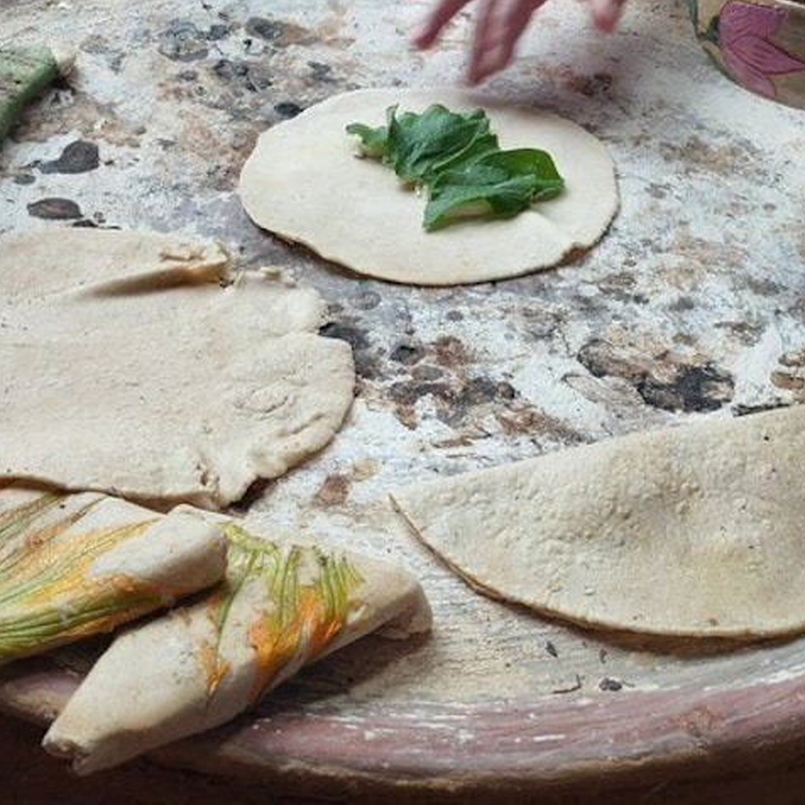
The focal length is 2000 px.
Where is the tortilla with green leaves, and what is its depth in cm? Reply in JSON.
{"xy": [394, 207], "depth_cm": 110.4}
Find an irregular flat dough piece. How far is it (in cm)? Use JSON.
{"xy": [714, 518], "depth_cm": 91.7}
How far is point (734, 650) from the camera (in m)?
0.872
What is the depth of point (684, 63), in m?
1.246
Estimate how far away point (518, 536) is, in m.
0.904
